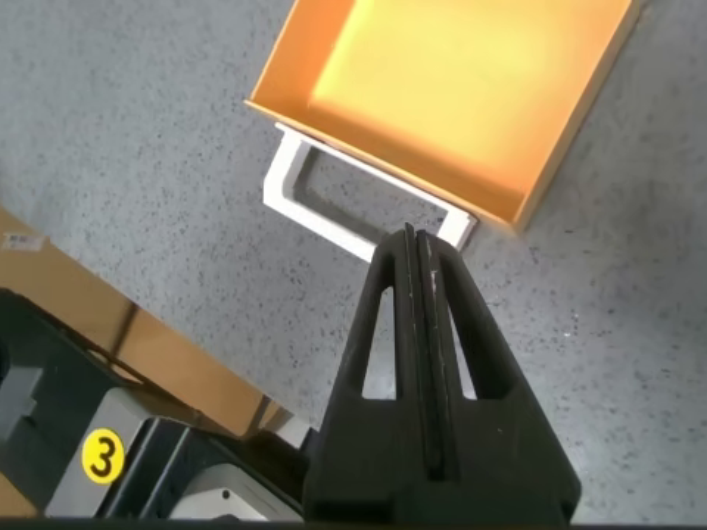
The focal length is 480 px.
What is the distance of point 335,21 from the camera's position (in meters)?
0.355

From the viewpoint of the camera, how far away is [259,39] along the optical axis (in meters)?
0.401

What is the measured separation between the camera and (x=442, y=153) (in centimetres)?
33.2

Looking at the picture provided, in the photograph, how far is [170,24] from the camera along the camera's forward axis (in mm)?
440

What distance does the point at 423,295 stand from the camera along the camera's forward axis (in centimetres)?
9.8

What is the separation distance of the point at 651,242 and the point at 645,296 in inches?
1.30

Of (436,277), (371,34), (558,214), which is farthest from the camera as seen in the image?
(371,34)

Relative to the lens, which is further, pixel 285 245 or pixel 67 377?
pixel 67 377

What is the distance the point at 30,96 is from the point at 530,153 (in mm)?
499

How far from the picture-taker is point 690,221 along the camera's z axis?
10.65 inches

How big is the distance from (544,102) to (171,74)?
1.049ft

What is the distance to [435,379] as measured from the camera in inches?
3.22

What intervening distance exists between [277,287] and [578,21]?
276 mm

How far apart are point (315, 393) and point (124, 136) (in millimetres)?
297

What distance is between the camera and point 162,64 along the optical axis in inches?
17.29

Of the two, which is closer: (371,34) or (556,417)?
(556,417)

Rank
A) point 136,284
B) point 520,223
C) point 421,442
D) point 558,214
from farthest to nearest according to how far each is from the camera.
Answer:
point 136,284, point 558,214, point 520,223, point 421,442

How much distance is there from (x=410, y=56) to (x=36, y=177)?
391mm

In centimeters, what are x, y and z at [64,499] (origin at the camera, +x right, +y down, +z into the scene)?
(-27.0, 22.0, 45.4)

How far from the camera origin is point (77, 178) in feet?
1.536

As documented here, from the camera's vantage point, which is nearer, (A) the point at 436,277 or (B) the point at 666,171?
(A) the point at 436,277

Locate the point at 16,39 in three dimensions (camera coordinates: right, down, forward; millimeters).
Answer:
(-355, -239, 522)

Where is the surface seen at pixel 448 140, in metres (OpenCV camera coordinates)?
(0.067, -0.087, 0.331)
